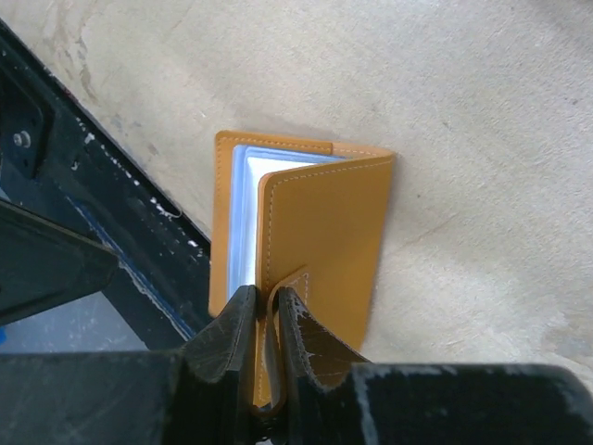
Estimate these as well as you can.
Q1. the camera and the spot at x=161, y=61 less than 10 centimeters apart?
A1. Nope

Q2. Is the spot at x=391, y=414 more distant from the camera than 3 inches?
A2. Nope

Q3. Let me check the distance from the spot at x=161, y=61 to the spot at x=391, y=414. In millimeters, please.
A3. Around 241 millimeters

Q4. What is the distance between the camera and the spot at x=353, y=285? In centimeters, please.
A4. Around 18.5 centimeters

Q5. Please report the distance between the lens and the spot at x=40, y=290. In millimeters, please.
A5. Around 119 millimeters

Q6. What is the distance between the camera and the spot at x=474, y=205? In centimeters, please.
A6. Around 16.9 centimeters

